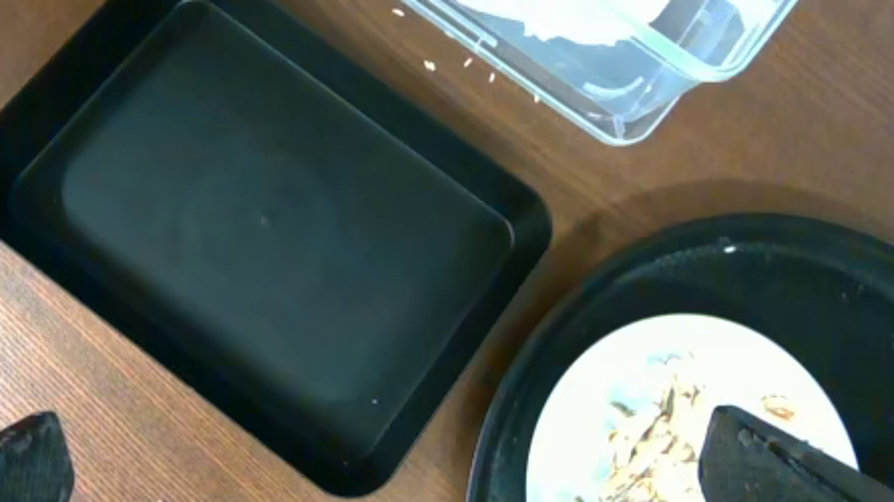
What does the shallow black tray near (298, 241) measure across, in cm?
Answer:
19.8
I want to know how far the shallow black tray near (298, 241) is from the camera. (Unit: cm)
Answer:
37.4
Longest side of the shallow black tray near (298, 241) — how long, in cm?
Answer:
27.8
